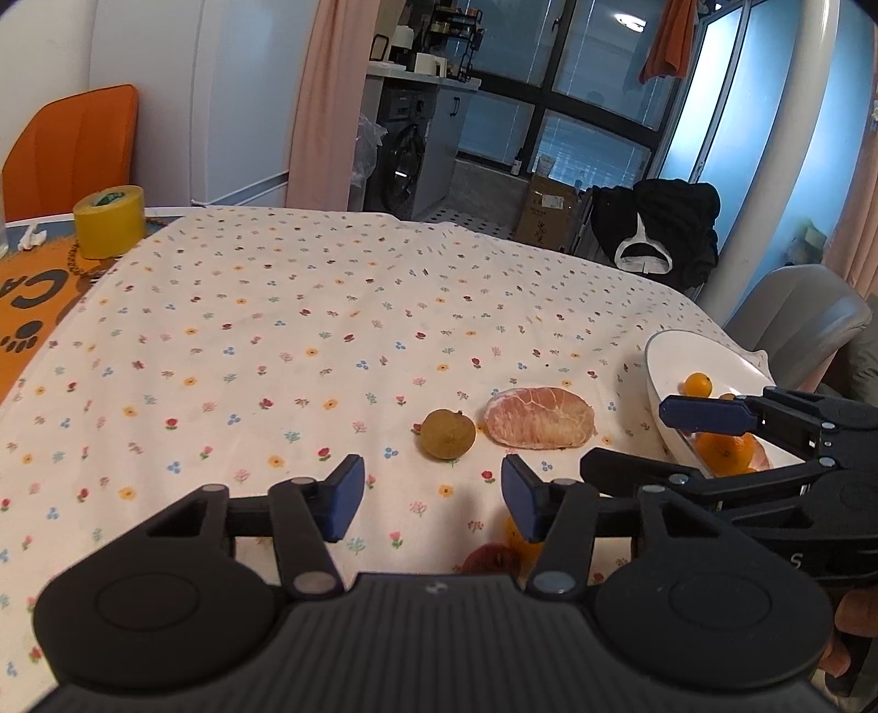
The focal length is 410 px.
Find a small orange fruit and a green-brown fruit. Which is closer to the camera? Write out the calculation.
Small orange fruit: at (696, 384), depth ≈ 28.3 cm
Green-brown fruit: at (446, 431), depth ≈ 19.7 cm
Comparison: 19.7 < 28.3
Closer to the camera: green-brown fruit
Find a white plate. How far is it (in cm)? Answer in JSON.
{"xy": [675, 355], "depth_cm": 30.0}
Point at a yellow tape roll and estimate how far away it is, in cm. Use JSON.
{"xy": [111, 219], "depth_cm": 26.9}
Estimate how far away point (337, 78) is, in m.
0.888
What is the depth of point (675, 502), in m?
0.081
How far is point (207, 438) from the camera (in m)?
0.183
